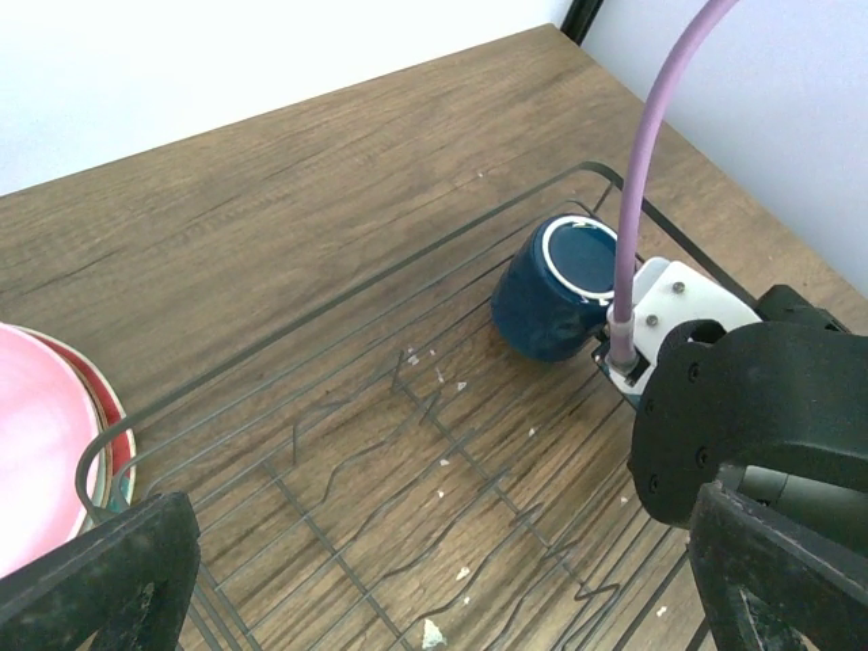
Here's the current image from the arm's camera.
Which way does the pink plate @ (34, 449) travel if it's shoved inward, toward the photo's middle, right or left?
right
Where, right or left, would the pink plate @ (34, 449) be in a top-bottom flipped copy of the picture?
left
